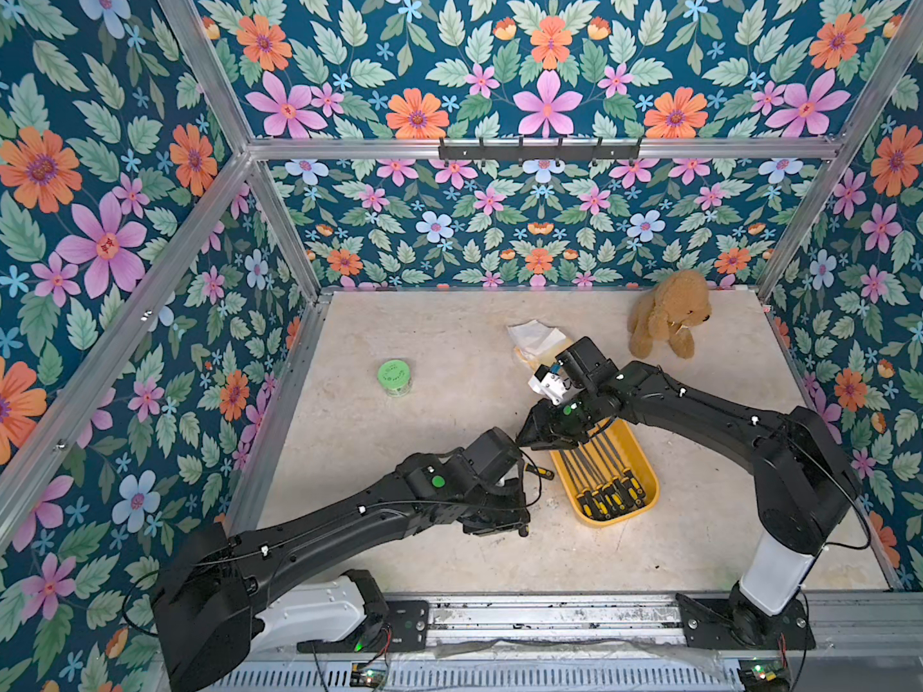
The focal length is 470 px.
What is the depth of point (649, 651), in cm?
72.5
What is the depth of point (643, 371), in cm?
66.4
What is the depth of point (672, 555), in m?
0.83
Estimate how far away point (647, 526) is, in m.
0.86
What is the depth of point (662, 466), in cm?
93.2
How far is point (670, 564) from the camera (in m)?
0.82
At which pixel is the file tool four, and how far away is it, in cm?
(611, 492), 87.1 cm
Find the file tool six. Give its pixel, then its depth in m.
(595, 495), 0.877 m
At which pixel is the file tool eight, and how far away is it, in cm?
(548, 475), 90.1 cm
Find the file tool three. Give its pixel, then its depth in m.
(611, 483), 0.894 m
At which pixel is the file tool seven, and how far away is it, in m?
(585, 494), 0.877 m
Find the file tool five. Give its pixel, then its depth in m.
(601, 493), 0.877 m
